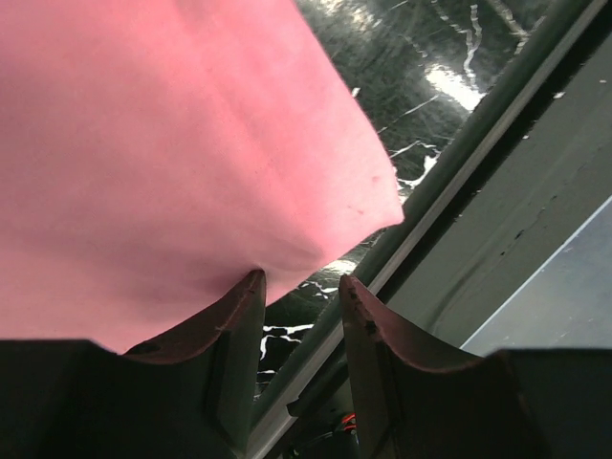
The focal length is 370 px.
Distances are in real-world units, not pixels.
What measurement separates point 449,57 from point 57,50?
14.5 centimetres

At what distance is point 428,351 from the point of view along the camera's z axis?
0.239ft

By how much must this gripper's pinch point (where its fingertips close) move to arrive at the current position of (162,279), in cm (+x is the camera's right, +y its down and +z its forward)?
(-5.8, 0.0, 0.4)

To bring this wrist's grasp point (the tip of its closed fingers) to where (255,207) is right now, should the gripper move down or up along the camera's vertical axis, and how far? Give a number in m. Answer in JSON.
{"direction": "up", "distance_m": 0.029}

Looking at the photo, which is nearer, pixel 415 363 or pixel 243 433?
pixel 415 363

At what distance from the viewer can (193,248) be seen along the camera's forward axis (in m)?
0.144

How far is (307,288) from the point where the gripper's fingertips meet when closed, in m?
0.070

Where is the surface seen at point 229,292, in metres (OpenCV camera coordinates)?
(-0.024, 0.018, 0.116)

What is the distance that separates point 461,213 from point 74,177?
0.199m

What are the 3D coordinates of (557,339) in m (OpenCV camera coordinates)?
(0.275, 0.118, 0.406)

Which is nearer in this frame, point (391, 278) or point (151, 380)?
point (151, 380)

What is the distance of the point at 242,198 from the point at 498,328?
0.299 meters

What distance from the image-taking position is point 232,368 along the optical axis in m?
0.084

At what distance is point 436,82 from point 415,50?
0.066 feet

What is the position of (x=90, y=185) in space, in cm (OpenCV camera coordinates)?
(-7.2, -1.6, 12.2)

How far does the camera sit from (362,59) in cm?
14.7

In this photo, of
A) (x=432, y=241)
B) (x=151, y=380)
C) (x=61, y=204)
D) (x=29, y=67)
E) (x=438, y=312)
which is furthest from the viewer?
(x=438, y=312)

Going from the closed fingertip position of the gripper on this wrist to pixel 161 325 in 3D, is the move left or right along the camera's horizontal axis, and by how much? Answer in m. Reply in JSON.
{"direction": "left", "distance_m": 0.065}

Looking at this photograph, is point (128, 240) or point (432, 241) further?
point (432, 241)

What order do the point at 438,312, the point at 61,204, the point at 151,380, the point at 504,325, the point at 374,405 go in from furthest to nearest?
the point at 504,325
the point at 438,312
the point at 61,204
the point at 374,405
the point at 151,380

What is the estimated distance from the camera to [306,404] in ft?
1.006

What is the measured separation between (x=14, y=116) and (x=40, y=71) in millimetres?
17

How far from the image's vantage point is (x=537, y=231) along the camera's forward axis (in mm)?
257

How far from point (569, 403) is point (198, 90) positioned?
0.363ft

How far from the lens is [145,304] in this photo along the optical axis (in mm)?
161

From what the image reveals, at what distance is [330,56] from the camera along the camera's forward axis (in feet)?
0.464

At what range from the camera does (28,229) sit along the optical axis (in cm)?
12.9
